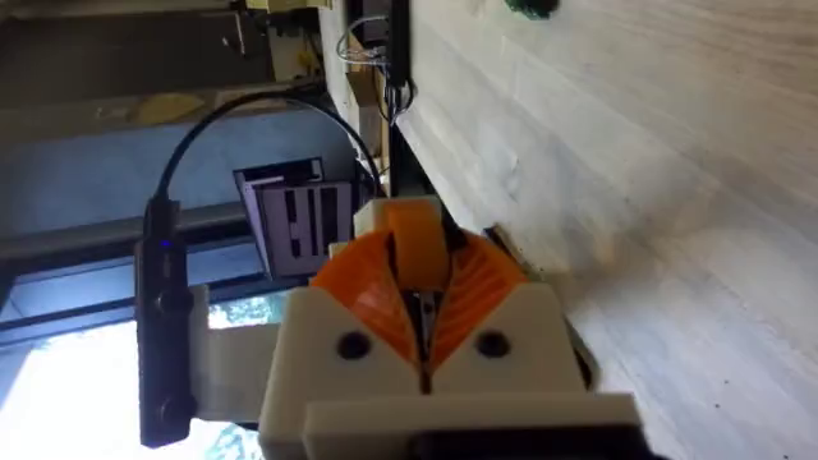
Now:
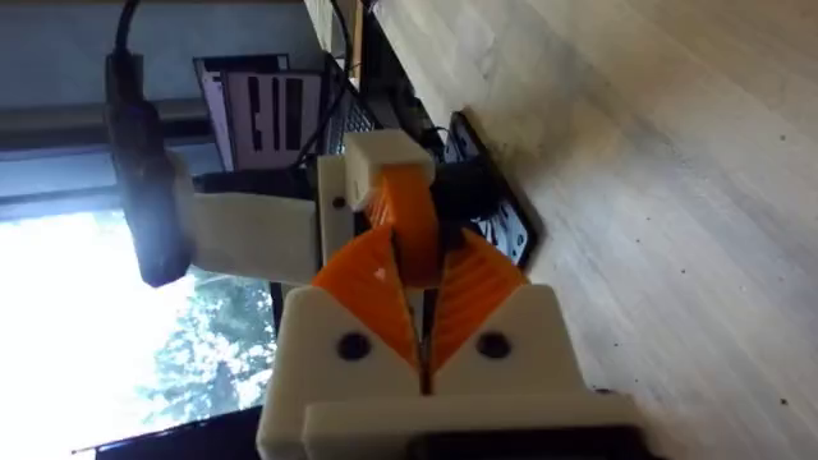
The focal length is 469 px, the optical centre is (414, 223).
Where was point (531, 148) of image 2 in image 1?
[570, 277]
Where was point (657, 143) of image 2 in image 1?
[719, 292]
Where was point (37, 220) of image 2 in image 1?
[92, 331]
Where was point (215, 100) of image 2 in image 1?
[254, 207]
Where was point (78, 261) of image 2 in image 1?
[129, 370]
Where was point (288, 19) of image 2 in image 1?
[319, 125]
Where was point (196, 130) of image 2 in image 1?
[237, 232]
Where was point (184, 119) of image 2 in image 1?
[226, 222]
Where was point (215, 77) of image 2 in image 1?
[254, 185]
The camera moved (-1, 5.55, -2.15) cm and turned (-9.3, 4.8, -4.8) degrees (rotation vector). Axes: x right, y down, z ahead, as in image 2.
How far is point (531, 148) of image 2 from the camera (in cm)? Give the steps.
Match in image 1: (570, 277)
Lens distortion: small
Without the rotation = (570, 277) rotated by (9.3, -4.8, 4.8) degrees = (525, 211)
Parallax in y = 211 - 148 = 63 px
Pixels from centre = 211 - 223 = -12 px
Depth = (focal length × move down - pixels from centre × move ahead) / parallax = (469 × 5.55 - (-12) × (-2.15)) / 63 = (2602.95 - 25.8) / 63 = 2577.15 / 63 = 40.9 cm
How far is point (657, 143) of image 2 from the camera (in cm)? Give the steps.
Match in image 1: (719, 292)
Lens distortion: small
Without the rotation = (719, 292) rotated by (9.3, -4.8, 4.8) degrees = (659, 236)
Parallax in y = 236 - 143 = 93 px
Pixels from centre = 236 - 223 = 13 px
Depth = (focal length × move down - pixels from centre × move ahead) / parallax = (469 × 5.55 - 13 × (-2.15)) / 93 = (2602.95 - (-27.95)) / 93 = 2630.9 / 93 = 28.3 cm
